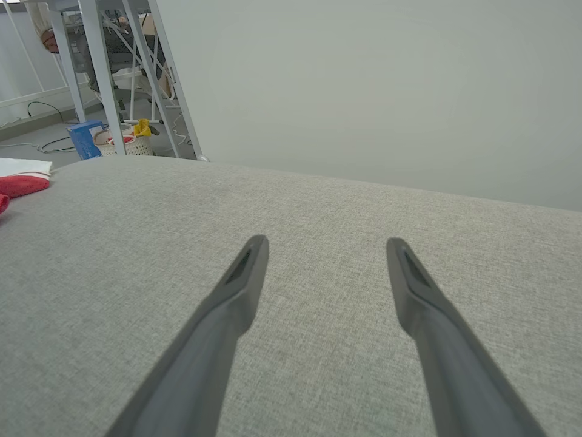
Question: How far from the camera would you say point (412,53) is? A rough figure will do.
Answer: about 0.41 meters

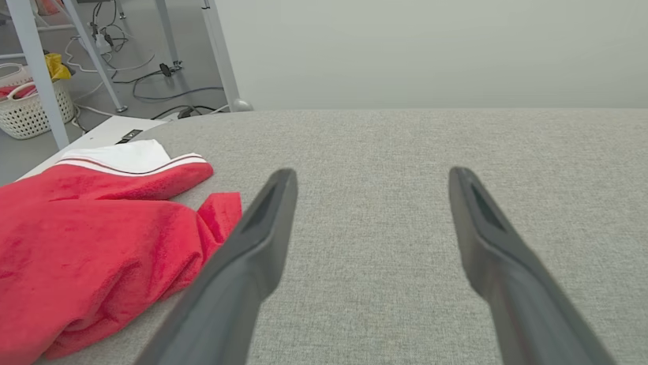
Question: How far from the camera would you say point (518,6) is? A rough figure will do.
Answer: about 0.54 meters

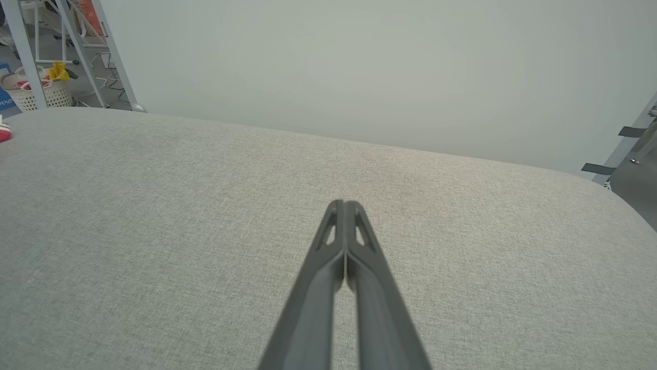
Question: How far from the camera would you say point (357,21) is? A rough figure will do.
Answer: about 0.53 meters

